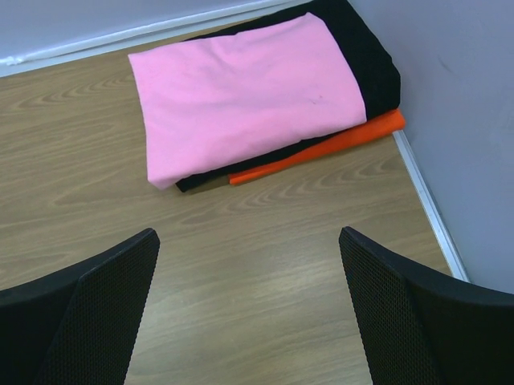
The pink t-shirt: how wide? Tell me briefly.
It's about 25.1 centimeters across.
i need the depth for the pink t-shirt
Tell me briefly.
That's 36.4 centimeters.
